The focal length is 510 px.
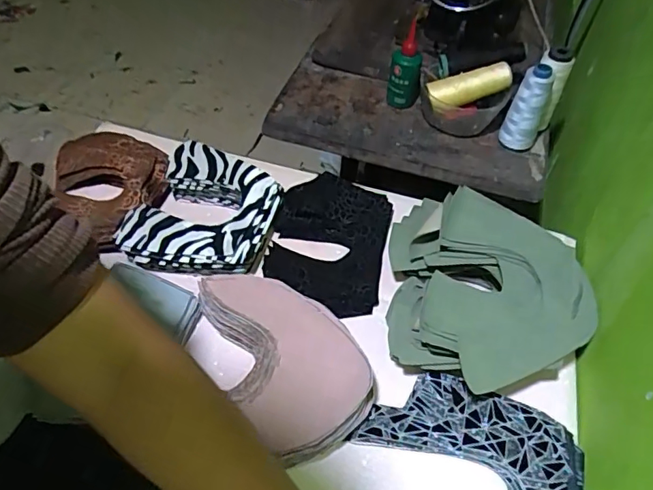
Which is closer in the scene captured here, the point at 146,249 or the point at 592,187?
the point at 146,249

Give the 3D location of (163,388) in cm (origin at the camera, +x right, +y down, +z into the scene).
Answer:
(-9.7, 8.5, 30.4)

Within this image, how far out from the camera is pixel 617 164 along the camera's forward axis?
0.548 meters

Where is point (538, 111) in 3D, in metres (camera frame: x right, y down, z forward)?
(0.264, -0.167, 0.640)

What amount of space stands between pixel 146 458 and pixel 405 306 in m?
0.255

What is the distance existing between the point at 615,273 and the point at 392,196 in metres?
0.255

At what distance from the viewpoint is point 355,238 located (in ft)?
1.873

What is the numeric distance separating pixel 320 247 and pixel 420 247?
0.116m

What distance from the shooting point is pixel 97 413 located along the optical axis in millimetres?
305

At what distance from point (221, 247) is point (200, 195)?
0.110 metres

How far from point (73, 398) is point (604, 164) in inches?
22.52

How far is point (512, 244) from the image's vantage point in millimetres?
499

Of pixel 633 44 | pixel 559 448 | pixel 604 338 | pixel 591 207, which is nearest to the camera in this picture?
pixel 559 448

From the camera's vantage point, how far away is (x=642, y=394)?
14.41 inches

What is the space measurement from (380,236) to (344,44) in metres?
0.391

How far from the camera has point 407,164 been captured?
68.8 centimetres

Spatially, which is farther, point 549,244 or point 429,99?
point 429,99

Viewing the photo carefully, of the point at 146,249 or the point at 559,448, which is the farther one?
the point at 146,249

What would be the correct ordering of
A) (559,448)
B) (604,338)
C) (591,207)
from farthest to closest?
(591,207), (604,338), (559,448)

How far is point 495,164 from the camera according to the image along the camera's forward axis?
67.3cm

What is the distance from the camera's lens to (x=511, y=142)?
2.253 feet

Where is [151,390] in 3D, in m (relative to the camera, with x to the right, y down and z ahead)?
(-0.103, 0.086, 0.303)

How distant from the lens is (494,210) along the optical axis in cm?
52.3
